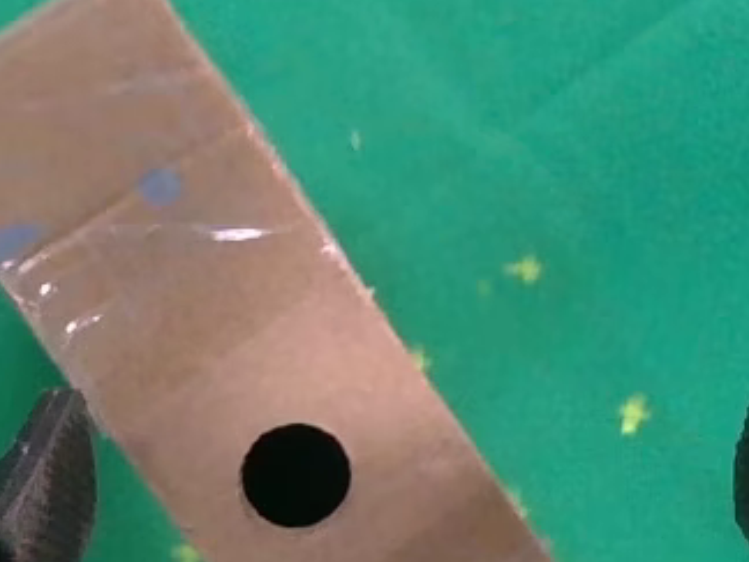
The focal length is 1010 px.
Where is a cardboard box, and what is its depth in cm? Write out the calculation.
Pixel: (84, 144)
Edges: (175, 522), (407, 357)
Size in pixels = √((407 - 175)² + (522 - 357)²) = 285 px
Physical size ≈ 4.9 cm
Distance = focal length × physical size / size in pixels = 1010 × 4.9 / 285 = 17.4 cm
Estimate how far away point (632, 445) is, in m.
0.457
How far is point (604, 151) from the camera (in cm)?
44.7
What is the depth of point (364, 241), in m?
0.426
